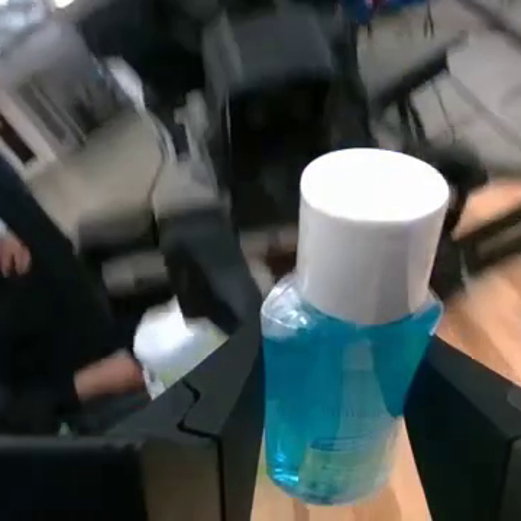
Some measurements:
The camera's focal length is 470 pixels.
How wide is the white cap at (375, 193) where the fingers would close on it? 20 mm
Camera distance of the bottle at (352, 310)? 73 mm
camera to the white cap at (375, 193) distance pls 68 mm
